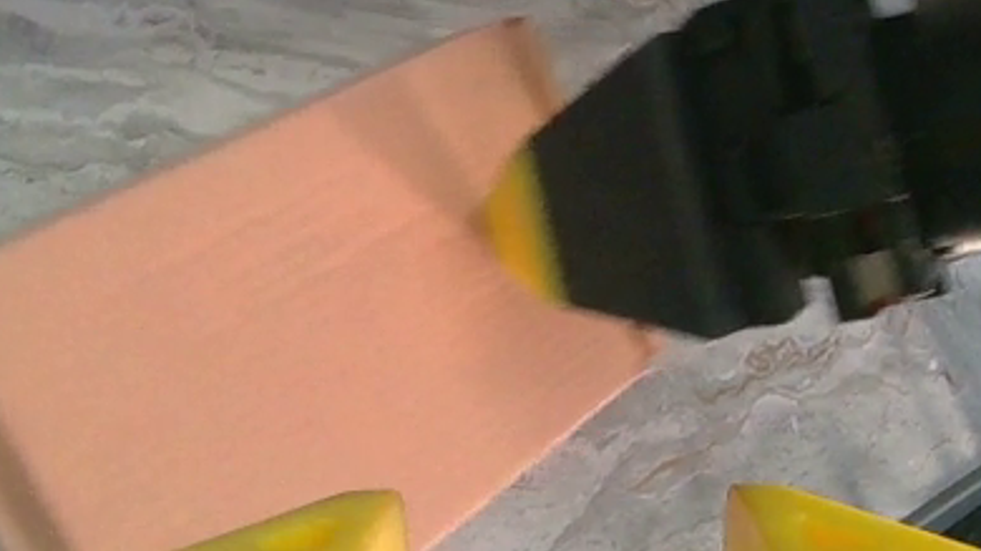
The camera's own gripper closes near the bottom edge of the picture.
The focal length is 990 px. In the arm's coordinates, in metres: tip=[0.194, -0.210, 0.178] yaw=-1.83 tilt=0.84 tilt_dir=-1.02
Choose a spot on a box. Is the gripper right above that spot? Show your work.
Box: pixel (260, 320)
Where the gripper would land: (175, 412)
Offset right in the image: about 0.017 m
Offset up in the image: about 0.018 m
Image right, in the arm's axes = (cos(yaw), sin(yaw)) = (cos(-1.83), sin(-1.83)) = (-0.256, -0.967)
Image up, in the arm's axes = (-sin(yaw), cos(yaw)) = (0.967, -0.256)
Move = offset right * image right + offset up * image up = 0.017 * (-0.256, -0.967) + 0.018 * (0.967, -0.256) = (0.013, -0.021) m
Goal = tip + move = (0.194, -0.210) + (0.013, -0.021) = (0.207, -0.231) m
Distance to move = sqrt(0.013^2 + (-0.021)^2) = 0.025 m
Lined up (within 0.02 m)? 0.025 >= 0.02, so no
